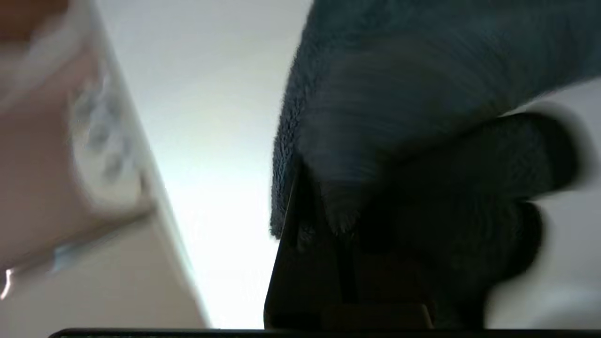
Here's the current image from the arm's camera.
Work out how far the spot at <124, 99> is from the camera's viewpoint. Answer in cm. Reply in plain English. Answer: The spot at <124, 99> lies at roughly 27.5 cm from the camera.
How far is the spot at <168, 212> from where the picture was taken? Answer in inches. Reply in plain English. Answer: Seen from the camera, the spot at <168, 212> lies at a depth of 11.9 in.
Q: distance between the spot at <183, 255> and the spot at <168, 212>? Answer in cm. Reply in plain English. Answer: A straight line from the spot at <183, 255> to the spot at <168, 212> would be 4.8 cm long.
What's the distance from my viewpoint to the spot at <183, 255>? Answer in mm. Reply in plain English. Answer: The camera sees the spot at <183, 255> at a depth of 313 mm.
